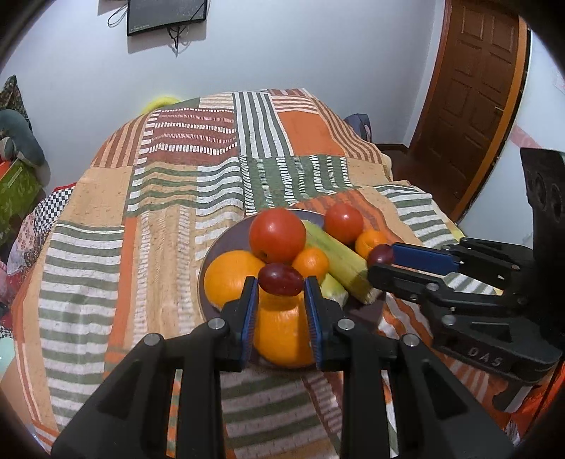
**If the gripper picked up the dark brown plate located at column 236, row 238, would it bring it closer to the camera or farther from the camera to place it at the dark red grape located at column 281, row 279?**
Closer

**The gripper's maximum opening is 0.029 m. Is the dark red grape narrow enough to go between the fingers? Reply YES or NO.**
YES

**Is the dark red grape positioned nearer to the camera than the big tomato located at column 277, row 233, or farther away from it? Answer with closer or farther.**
Closer

